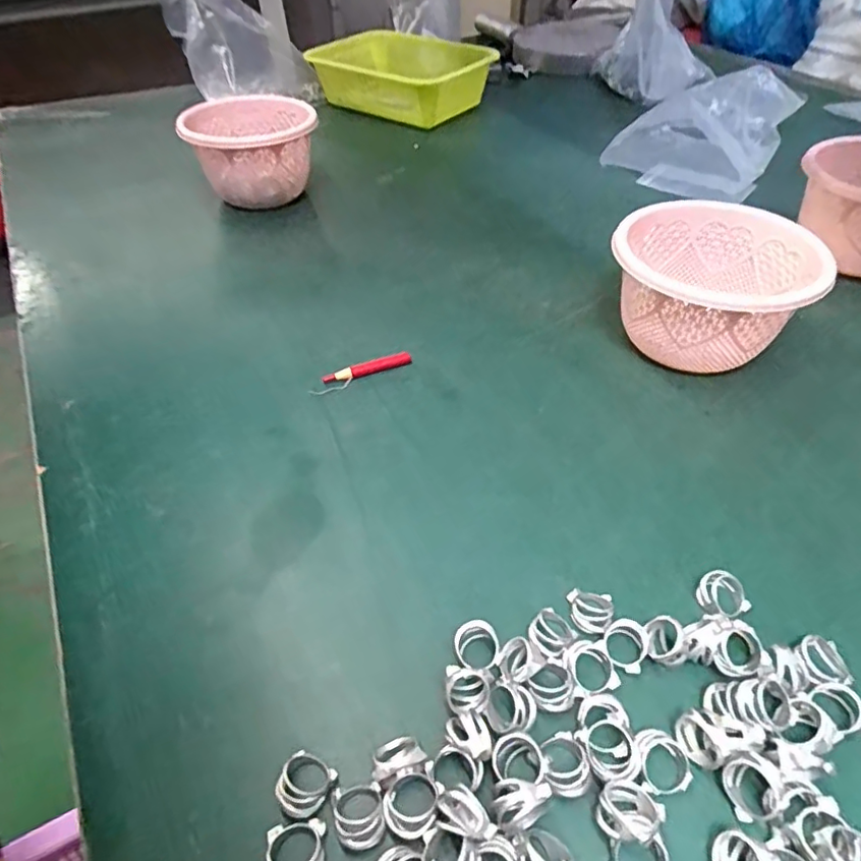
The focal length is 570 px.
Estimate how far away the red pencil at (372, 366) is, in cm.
45.9
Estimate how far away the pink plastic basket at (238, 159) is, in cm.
66.0
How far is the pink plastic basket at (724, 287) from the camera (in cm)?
45.7
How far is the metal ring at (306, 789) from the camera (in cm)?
25.1
